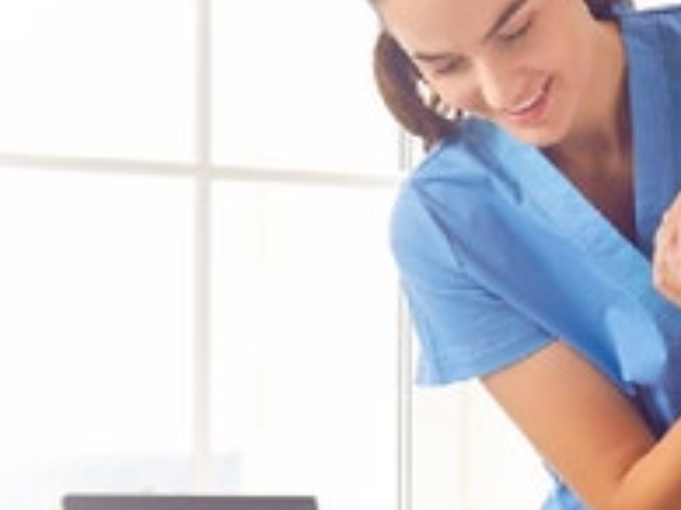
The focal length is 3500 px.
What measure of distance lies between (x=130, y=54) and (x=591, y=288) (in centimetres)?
198

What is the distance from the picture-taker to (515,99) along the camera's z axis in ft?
7.78

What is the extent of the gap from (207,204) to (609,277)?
1.98 metres

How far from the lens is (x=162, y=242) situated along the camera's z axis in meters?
4.33

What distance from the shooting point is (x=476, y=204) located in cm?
246

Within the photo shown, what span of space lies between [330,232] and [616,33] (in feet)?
6.75

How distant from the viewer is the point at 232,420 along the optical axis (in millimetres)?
4381

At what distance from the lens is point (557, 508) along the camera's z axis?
2475 millimetres

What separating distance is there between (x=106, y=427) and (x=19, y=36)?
49 cm

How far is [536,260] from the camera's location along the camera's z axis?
2.44 meters

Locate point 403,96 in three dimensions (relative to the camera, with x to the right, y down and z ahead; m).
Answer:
(0.04, -0.11, 2.50)

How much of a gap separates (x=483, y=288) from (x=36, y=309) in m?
1.83

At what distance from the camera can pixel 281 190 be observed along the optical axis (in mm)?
4450

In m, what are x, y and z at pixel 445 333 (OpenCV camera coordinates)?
(0.07, 0.06, 2.49)

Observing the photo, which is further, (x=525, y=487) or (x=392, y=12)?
(x=525, y=487)

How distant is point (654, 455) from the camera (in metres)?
2.25

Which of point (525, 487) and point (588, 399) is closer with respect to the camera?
point (588, 399)

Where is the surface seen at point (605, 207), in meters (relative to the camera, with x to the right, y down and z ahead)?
(0.18, -0.03, 2.43)

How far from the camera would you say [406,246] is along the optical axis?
8.22ft

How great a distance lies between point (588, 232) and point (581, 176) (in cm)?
6
